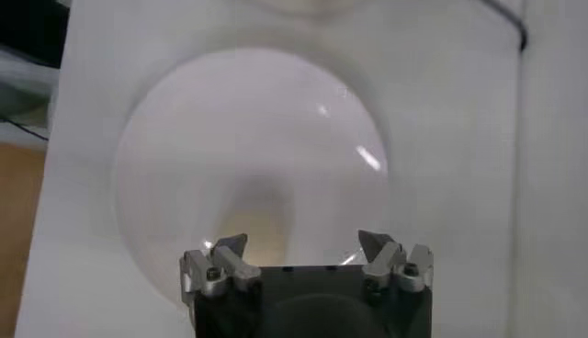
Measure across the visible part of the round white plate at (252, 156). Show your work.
Physical size ~ 31.1 cm
Edge pixels: (117, 196), (378, 136)
Size in the image = sqrt((378 - 117)**2 + (196 - 136)**2) = 268 px
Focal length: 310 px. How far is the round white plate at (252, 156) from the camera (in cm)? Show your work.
Distance from the camera = focal length * physical size / size in the image = 310 * 31.1 / 268 = 36.0 cm
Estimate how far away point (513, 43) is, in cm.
43.3
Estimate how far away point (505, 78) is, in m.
0.428
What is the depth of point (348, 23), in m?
0.402
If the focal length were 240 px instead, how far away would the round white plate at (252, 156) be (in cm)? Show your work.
Distance from the camera = focal length * physical size / size in the image = 240 * 31.1 / 268 = 27.9 cm
